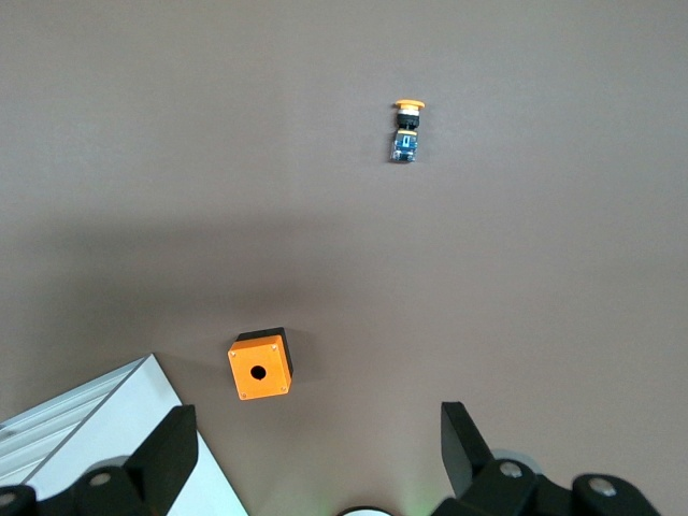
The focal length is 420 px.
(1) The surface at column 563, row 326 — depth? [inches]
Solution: 24.8
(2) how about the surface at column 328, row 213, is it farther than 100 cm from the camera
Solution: nope
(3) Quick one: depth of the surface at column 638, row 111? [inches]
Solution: 22.1
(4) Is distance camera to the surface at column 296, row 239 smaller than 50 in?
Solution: yep
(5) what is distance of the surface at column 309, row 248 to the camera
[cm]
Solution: 60.8
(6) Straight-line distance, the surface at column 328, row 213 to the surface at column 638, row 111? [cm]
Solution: 44.5
